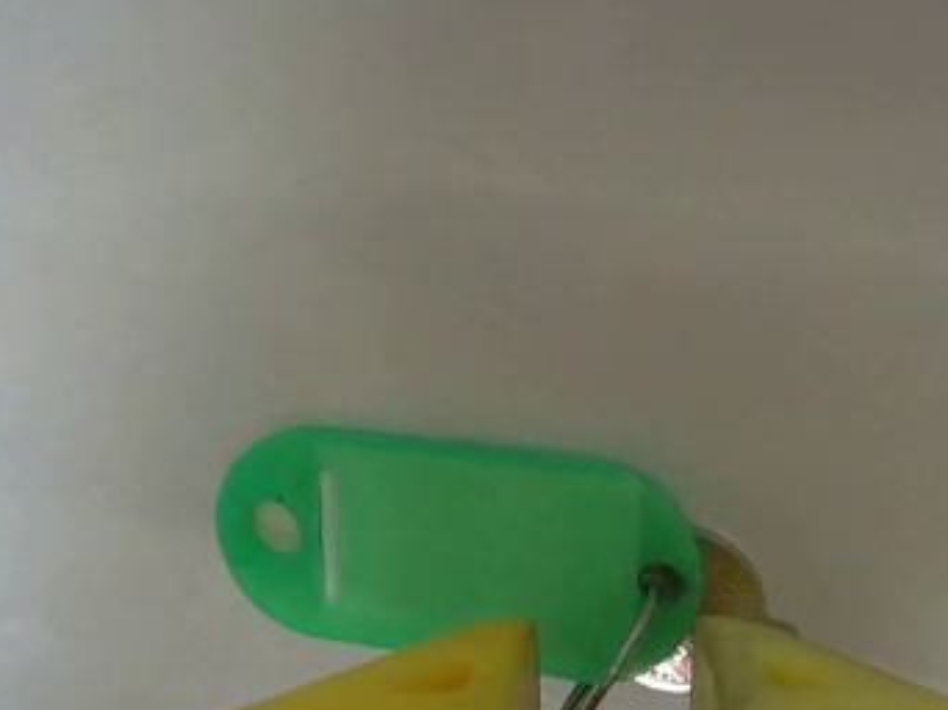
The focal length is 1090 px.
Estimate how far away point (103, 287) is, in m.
0.106
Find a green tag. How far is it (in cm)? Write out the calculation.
Location: (364, 536)
Edge pixels: (220, 507), (698, 588)
Apparent span = √((698 - 220)² + (588 - 507)²) = 485 px
True span ≈ 4.7 cm
Depth = focal length × true span / apparent span = 1090 × 4.7 / 485 = 10.6 cm
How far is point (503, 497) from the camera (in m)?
0.099
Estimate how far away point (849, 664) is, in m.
0.081
